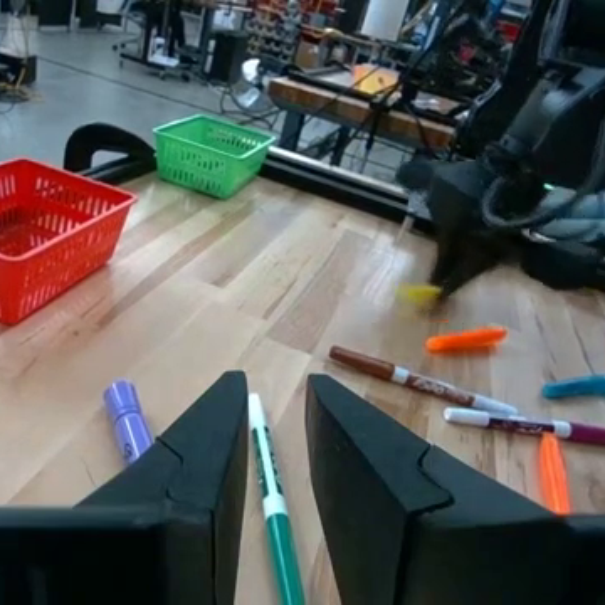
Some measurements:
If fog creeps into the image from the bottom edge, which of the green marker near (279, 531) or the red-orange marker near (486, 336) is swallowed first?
The green marker
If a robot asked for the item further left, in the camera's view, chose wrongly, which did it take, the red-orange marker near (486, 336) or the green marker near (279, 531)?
The red-orange marker
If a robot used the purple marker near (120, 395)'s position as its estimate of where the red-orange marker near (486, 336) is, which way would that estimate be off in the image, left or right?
Left
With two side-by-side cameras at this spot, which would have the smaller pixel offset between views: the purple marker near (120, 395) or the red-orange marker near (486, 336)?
The red-orange marker
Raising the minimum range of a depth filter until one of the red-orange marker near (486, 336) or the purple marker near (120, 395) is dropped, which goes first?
The purple marker
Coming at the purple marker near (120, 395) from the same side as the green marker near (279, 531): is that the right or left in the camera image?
Right
